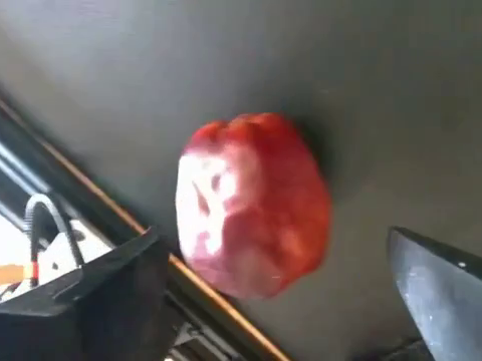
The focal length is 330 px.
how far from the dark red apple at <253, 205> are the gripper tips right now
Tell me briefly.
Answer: The distance from the fingertips to the dark red apple at <253, 205> is 0.021 meters.
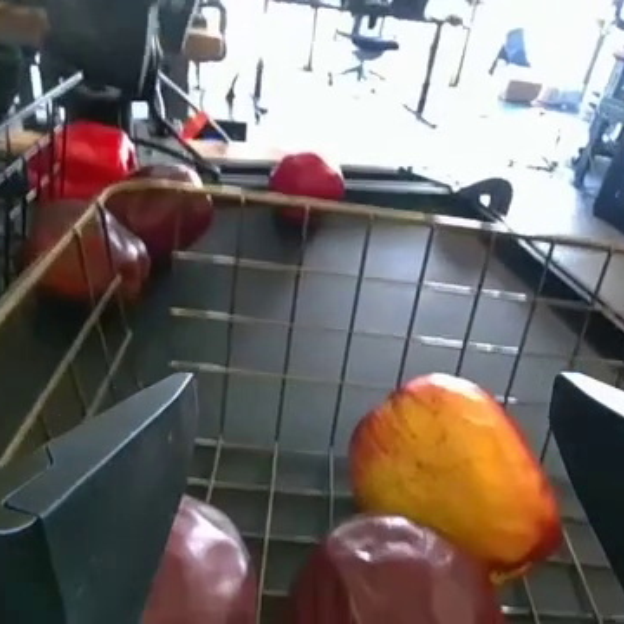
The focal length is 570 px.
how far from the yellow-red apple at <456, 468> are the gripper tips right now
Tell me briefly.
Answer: The distance from the fingertips to the yellow-red apple at <456, 468> is 0.116 meters.
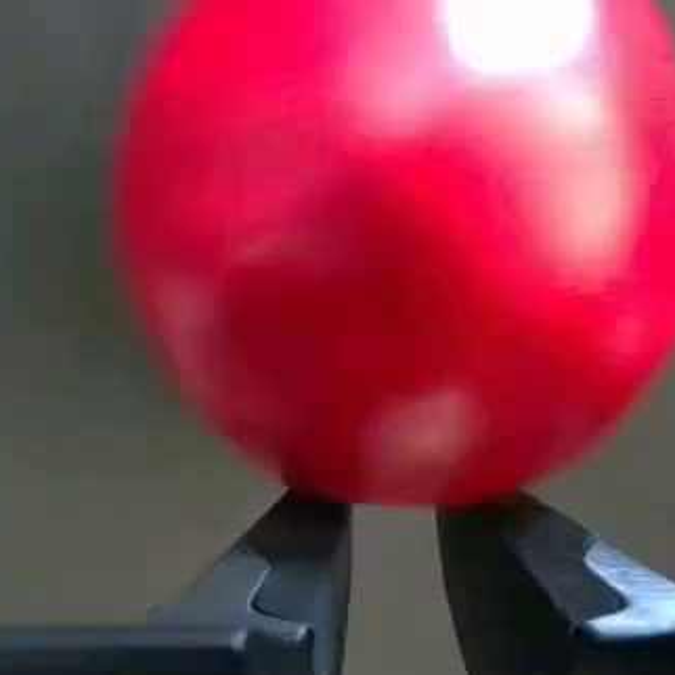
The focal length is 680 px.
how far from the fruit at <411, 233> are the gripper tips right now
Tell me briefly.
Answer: The distance from the fingertips to the fruit at <411, 233> is 0.053 meters.
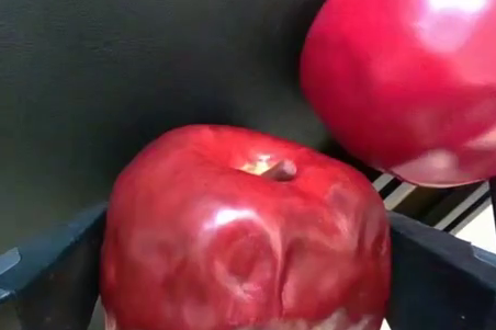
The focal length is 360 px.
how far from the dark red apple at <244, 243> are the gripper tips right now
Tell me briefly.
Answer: The distance from the fingertips to the dark red apple at <244, 243> is 0.042 meters.
